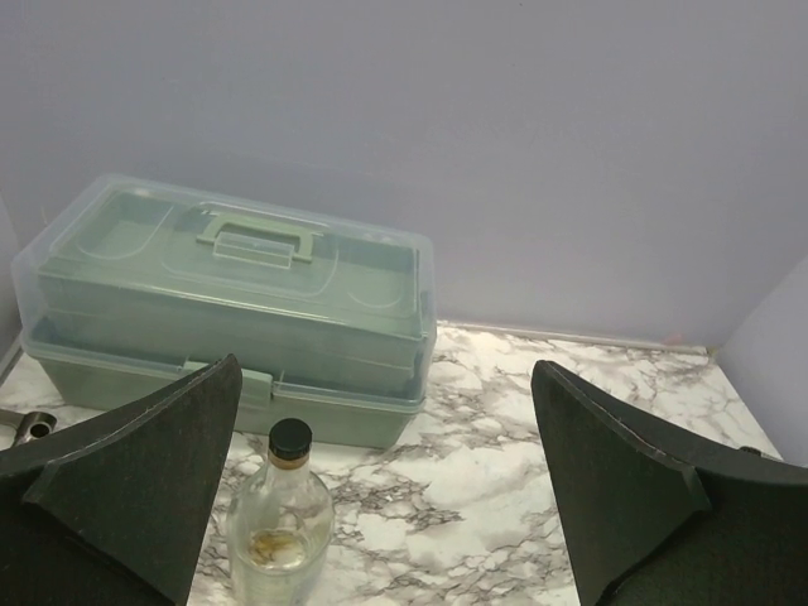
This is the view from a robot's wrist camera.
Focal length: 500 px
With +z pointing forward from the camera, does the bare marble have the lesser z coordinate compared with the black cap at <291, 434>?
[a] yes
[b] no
b
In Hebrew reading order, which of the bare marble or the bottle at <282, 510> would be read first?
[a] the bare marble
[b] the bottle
a
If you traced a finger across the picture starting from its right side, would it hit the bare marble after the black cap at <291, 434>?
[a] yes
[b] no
b
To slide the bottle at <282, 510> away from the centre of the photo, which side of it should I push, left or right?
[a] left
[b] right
b
